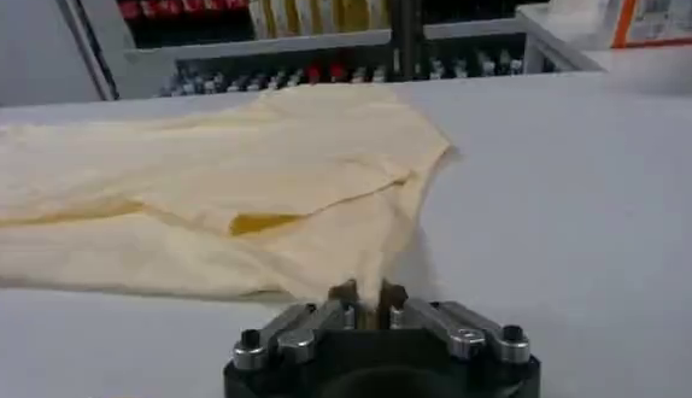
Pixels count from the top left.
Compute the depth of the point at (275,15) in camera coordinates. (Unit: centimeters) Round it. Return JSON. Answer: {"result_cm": 124}
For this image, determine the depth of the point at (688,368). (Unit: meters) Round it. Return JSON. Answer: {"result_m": 0.16}
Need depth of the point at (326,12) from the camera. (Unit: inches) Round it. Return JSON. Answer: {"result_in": 48}
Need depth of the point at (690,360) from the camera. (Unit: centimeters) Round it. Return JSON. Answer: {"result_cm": 16}
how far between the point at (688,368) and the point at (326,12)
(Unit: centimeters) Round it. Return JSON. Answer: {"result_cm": 125}
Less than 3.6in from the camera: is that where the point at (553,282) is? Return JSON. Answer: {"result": false}
